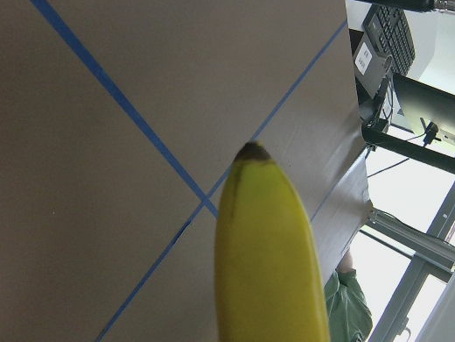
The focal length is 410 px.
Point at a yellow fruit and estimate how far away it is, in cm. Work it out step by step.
Pixel: (268, 280)
Edge pixels: (215, 248), (312, 240)
Span in pixels = sqrt((312 - 215)**2 + (248 - 240)**2) = 97 px
Real span ~ 3.1 cm
Depth = focal length * real span / span in pixels = 410 * 3.1 / 97 = 13.1 cm
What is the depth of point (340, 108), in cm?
82.6
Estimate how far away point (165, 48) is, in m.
0.427
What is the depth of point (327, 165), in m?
0.885
